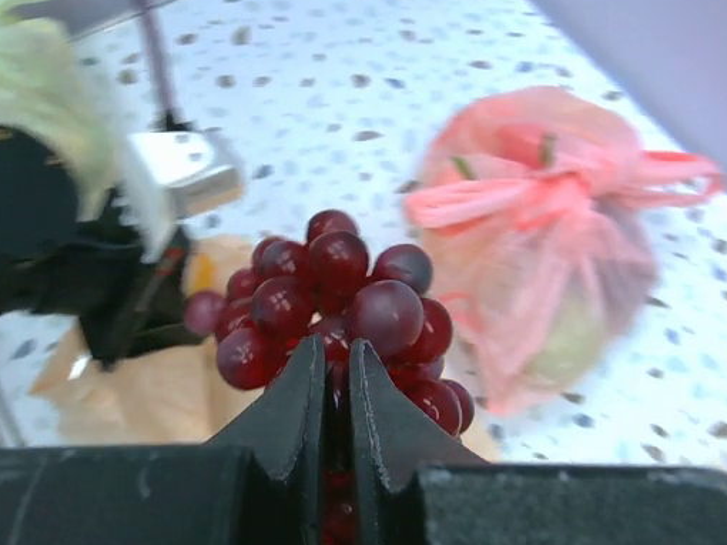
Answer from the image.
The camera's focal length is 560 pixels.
| depth to the spot at (x=456, y=405) | 153 mm |
| the spot at (x=295, y=134) camera distance | 586 mm |
| spatial distance the spot at (x=521, y=324) to the grapes seen at (x=338, y=307) | 295 mm |
| bag in frame | 1 |
